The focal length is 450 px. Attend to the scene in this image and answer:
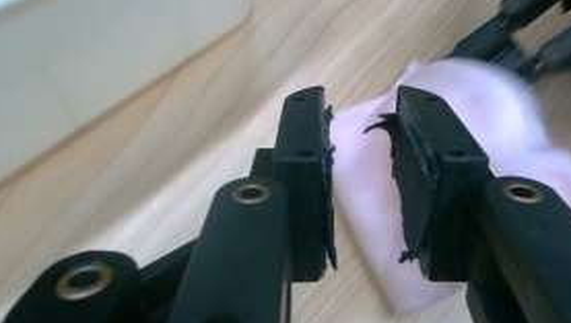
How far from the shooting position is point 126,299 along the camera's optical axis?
0.063m

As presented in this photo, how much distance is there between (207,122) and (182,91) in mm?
21

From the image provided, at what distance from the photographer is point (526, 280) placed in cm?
5.8

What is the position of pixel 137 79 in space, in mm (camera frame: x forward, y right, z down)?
(195, -62, -35)

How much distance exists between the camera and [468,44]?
18.4 cm

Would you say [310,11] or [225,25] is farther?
[310,11]

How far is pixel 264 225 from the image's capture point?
7.0 cm

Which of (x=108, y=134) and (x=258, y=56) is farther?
(x=258, y=56)

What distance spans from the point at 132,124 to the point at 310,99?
0.384 ft

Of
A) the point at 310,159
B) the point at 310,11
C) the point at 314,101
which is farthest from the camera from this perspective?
the point at 310,11

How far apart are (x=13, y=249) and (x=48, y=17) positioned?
8.5 centimetres

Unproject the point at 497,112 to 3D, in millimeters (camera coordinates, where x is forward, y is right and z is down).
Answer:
(146, 73, -17)

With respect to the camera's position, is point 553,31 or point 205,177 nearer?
point 205,177

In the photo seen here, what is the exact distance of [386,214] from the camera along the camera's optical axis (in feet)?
0.556

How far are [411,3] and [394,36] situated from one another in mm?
31

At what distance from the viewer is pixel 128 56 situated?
0.181m

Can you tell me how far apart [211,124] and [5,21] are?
87 mm

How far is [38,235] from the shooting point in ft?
0.569

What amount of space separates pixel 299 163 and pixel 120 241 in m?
0.115

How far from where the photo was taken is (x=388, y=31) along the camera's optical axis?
9.36 inches

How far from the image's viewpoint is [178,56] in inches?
8.09

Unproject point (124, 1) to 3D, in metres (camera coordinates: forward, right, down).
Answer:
(0.158, -0.055, -0.056)

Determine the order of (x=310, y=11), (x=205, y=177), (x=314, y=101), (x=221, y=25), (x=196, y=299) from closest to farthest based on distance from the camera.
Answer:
1. (x=196, y=299)
2. (x=314, y=101)
3. (x=205, y=177)
4. (x=221, y=25)
5. (x=310, y=11)
